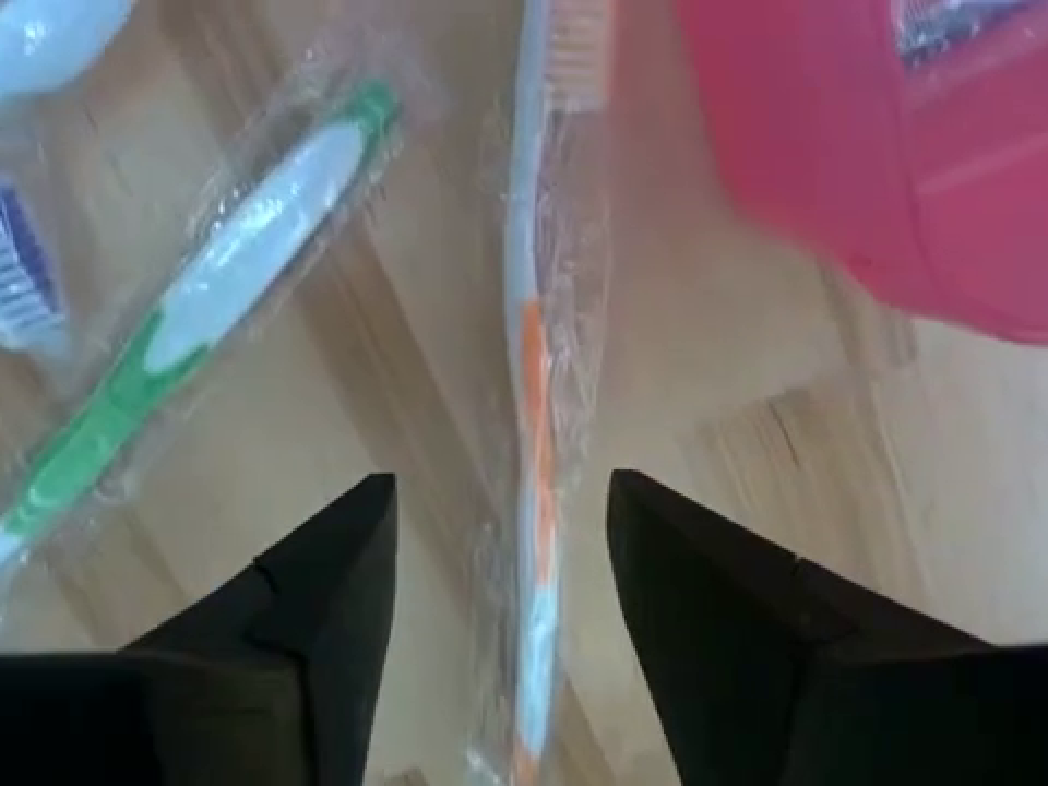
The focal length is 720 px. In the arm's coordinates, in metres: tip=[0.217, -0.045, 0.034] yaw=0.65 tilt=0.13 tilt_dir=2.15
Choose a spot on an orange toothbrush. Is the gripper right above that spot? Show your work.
Orange toothbrush: pixel (529, 372)
Spot straight below the gripper: (496, 427)
Offset right in the picture ≈ 0.006 m
Offset up in the picture ≈ 0.012 m
Picture right, in the arm's axes = (cos(yaw), sin(yaw)) = (cos(0.65), sin(0.65)) = (0.796, 0.605)
Picture up, in the arm's axes = (-sin(yaw), cos(yaw)) = (-0.605, 0.796)
Move = offset right * picture right + offset up * picture up = 0.006 * (0.796, 0.605) + 0.012 * (-0.605, 0.796) = (-0.002, 0.013) m
Goal = tip + move = (0.217, -0.045) + (-0.002, 0.013) = (0.215, -0.032) m
Distance to move = sqrt((-0.002)^2 + 0.013^2) = 0.013 m
Lined up (within 0.02 m)? 0.013 < 0.02, so yes
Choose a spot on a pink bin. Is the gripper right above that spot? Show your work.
Pink bin: pixel (946, 164)
Spot straight below the gripper: (496, 427)
Offset right in the picture ≈ 0.090 m
Offset up in the picture ≈ 0.055 m
Picture right, in the arm's axes = (cos(yaw), sin(yaw)) = (cos(0.65), sin(0.65)) = (0.796, 0.605)
Picture up, in the arm's axes = (-sin(yaw), cos(yaw)) = (-0.605, 0.796)
Move = offset right * picture right + offset up * picture up = 0.090 * (0.796, 0.605) + 0.055 * (-0.605, 0.796) = (0.038, 0.098) m
Goal = tip + move = (0.217, -0.045) + (0.038, 0.098) = (0.255, 0.053) m
Distance to move = sqrt(0.038^2 + 0.098^2) = 0.105 m
Lined up (within 0.02 m)? 0.105 >= 0.02, so no
